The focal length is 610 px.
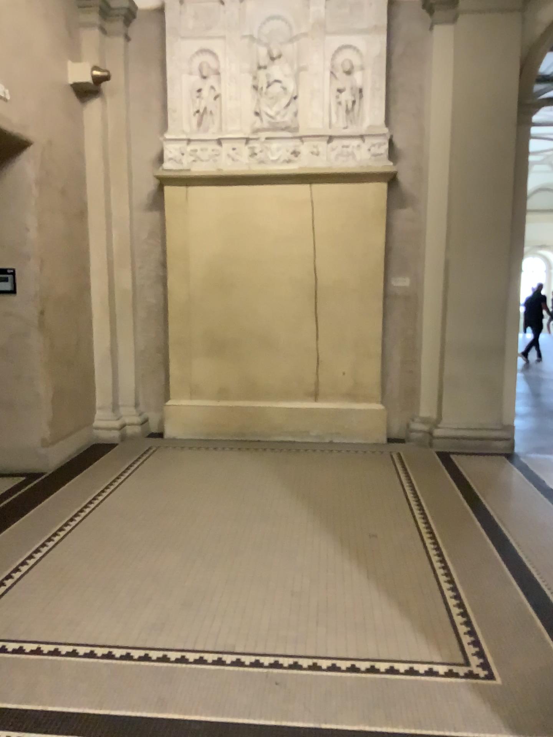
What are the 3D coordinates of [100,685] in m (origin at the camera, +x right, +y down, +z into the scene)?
(-0.69, 1.28, 2.39)

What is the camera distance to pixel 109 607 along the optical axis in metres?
2.95

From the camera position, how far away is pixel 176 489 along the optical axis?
4.62 meters

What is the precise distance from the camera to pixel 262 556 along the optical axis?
139 inches

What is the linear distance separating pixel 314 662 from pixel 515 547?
168 cm

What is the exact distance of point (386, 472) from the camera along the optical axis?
5.00 meters

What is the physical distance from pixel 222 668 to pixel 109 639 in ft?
1.80

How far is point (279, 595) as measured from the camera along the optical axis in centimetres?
307

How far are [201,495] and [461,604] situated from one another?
7.00ft

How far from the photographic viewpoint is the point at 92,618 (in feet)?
9.35

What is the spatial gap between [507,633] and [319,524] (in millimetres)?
1462

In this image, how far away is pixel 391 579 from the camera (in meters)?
3.23

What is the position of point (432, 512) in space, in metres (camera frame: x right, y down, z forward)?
(1.07, 1.04, 4.14)

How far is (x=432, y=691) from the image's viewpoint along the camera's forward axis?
93.0 inches

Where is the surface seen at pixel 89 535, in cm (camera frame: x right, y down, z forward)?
(-116, 109, 378)

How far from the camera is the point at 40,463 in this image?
16.3ft
